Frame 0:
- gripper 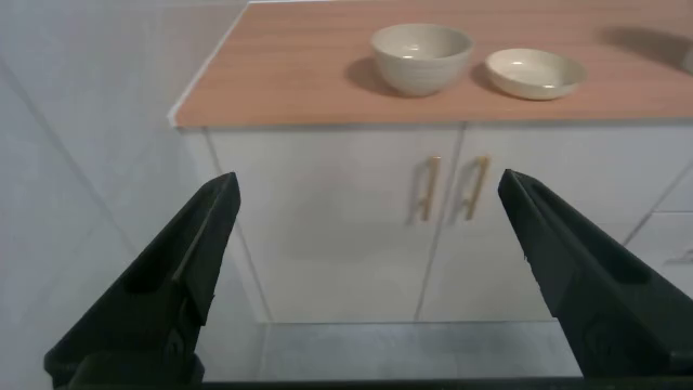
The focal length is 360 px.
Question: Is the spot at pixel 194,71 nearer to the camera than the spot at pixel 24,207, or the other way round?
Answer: The spot at pixel 24,207.

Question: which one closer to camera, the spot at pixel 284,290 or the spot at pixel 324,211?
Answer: The spot at pixel 324,211.

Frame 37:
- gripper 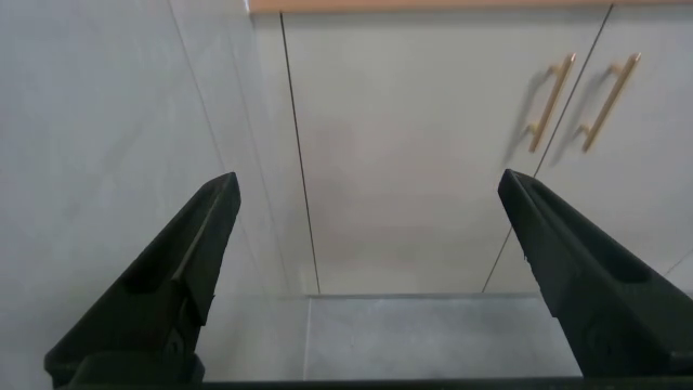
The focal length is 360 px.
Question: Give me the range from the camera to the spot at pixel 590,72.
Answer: Roughly 17.2 inches.

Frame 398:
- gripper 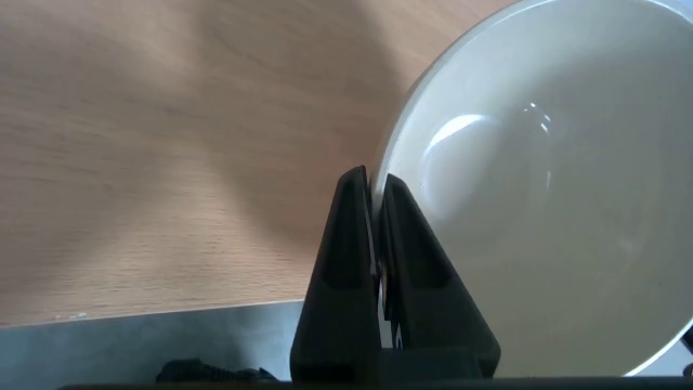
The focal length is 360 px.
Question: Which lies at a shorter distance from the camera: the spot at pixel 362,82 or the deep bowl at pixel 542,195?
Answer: The deep bowl at pixel 542,195.

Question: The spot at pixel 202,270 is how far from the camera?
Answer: Roughly 5.0 inches.

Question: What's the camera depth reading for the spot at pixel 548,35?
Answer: Roughly 5.0 inches.

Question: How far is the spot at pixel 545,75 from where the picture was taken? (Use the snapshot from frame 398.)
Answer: Roughly 5.7 inches.

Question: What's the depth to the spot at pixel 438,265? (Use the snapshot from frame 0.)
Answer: Roughly 28.3 inches.

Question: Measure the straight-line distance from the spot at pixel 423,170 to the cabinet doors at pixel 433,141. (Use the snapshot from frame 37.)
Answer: Roughly 2.1 inches.

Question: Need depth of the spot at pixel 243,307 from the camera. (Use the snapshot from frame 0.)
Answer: Roughly 30.5 inches.

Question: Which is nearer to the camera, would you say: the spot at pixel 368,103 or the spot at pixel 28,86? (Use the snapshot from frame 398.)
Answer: The spot at pixel 28,86.

